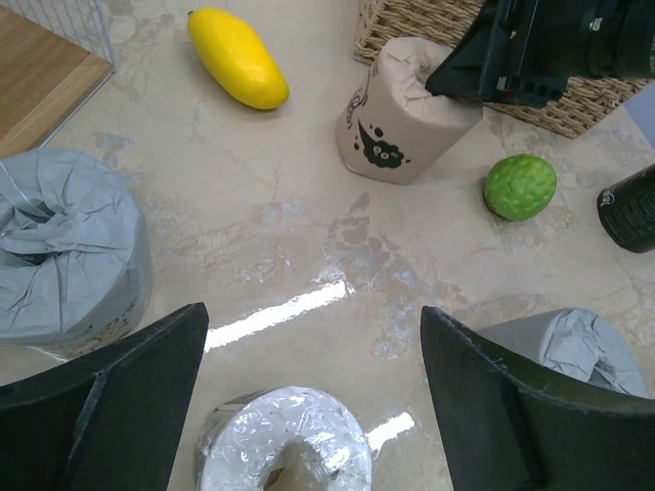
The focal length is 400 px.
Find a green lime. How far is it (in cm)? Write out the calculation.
Position in the image: (522, 183)
Opposite edges: (504, 217), (535, 157)
Apparent size = sqrt((535 - 504)^2 + (217 - 157)^2) = 68 px
Actual size: about 7.2 cm
Depth = focal length * actual size / apparent size = 400 * 7.2 / 68 = 42.4 cm
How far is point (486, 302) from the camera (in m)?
0.427
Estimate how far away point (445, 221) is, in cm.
44.8
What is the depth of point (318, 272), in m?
0.379
